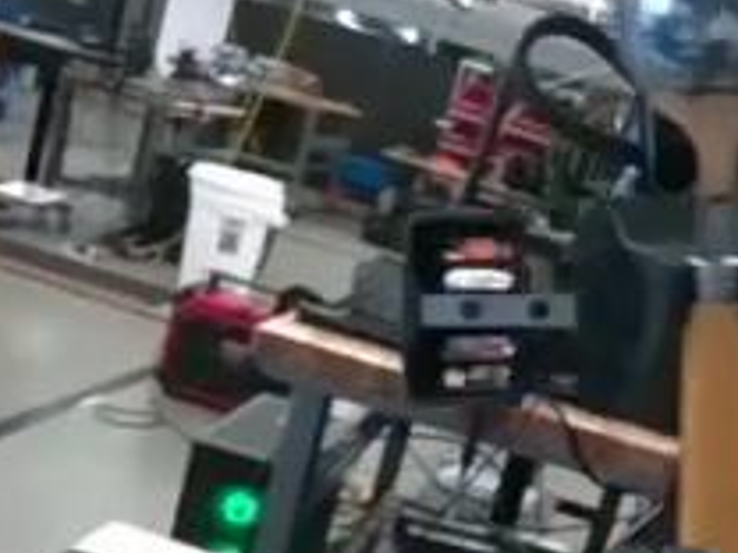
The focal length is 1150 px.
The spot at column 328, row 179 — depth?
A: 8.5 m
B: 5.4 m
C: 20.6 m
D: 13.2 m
B
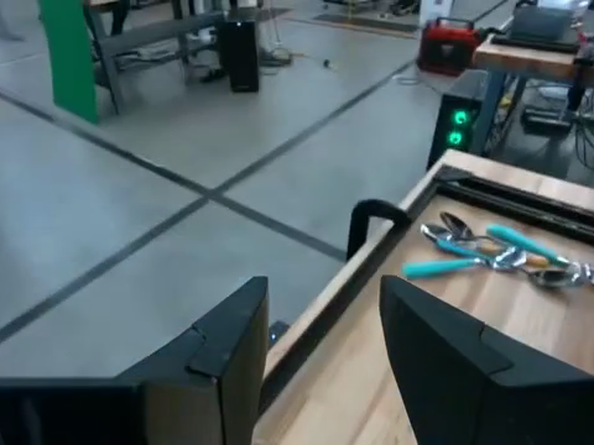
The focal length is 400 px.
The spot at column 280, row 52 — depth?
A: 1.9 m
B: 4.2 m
B
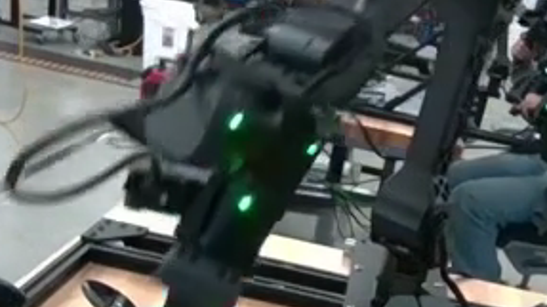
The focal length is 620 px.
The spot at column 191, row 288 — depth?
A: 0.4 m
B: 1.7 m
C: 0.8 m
A
